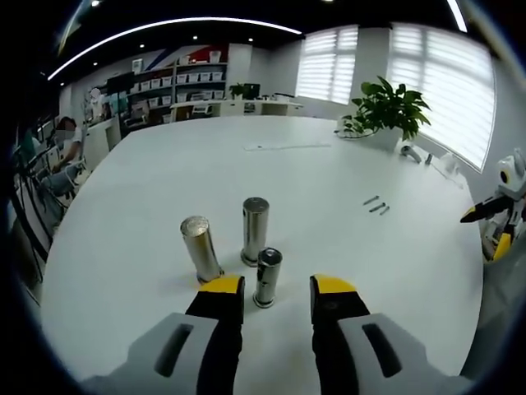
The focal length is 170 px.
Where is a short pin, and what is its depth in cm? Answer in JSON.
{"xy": [269, 270], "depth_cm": 9.0}
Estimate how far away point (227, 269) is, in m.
0.149
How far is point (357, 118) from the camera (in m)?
0.676
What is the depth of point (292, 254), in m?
0.172
